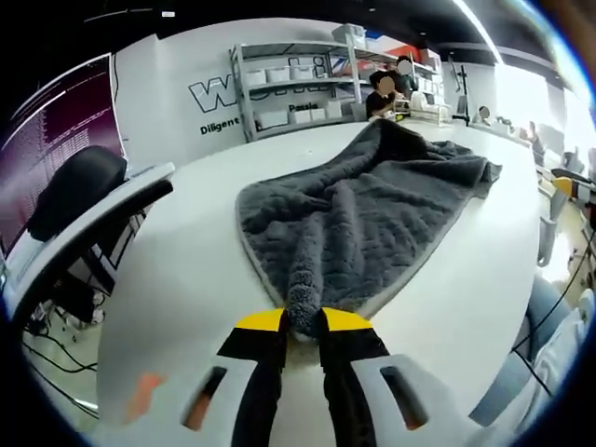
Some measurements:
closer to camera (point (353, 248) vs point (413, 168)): Point (353, 248).
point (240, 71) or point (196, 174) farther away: Point (240, 71).
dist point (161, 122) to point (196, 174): 86.1 in.
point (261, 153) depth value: 26.6 in.
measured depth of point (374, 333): 3.0 in.
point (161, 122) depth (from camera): 71.7 in.
